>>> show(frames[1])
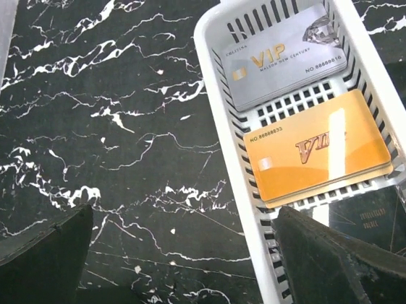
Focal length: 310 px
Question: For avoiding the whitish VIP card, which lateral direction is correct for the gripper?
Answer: Left

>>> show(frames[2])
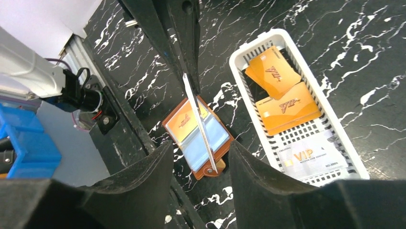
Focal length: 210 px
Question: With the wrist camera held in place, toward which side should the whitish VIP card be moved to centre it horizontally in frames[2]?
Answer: Left

